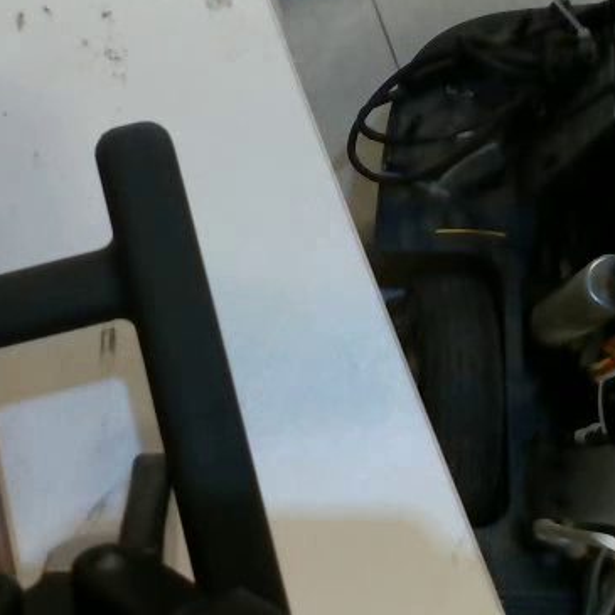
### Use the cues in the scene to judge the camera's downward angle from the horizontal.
approx. 79 deg

